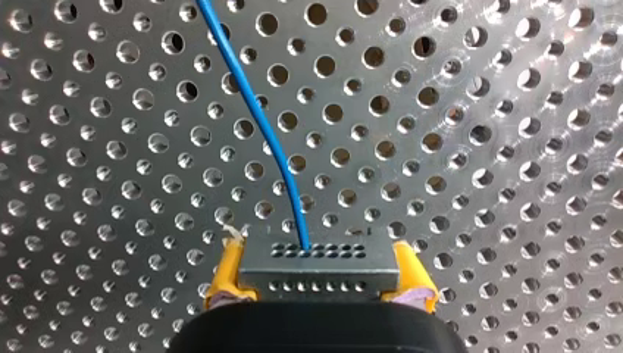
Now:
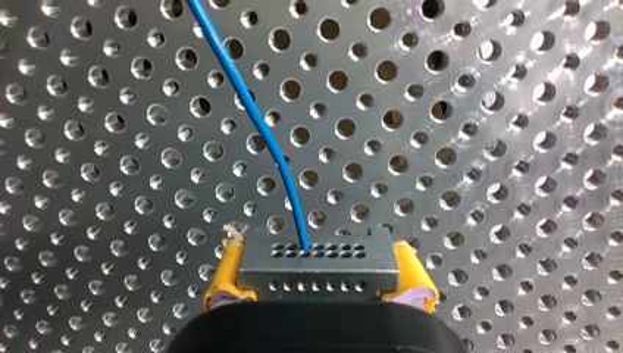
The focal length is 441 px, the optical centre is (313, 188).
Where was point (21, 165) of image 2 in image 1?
[5, 150]
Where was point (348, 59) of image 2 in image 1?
[336, 44]
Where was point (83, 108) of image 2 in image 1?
[68, 92]
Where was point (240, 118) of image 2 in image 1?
[227, 103]
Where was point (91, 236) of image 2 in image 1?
[78, 221]
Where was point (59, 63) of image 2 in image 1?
[43, 47]
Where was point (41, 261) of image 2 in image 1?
[28, 246]
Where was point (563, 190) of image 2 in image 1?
[547, 175]
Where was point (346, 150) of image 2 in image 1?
[333, 136]
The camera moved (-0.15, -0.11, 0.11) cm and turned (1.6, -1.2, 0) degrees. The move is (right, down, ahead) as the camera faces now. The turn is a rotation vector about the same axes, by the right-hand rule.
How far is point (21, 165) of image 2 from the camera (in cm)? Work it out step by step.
In image 1: (5, 150)
Lens distortion: small
Corrected for the turn = (5, 150) rotated by (-1.6, 1.2, 0) degrees = (19, 163)
Disparity in x = 19 − 21 = -2 px, too small to triangulate
Depth ≈ 20.8 cm
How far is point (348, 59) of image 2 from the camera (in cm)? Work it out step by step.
In image 1: (336, 44)
Lens distortion: small
Corrected for the turn = (336, 44) rotated by (-1.6, 1.2, 0) degrees = (345, 57)
Disparity in x = 345 − 348 = -3 px, too small to triangulate
Depth ≈ 17.9 cm
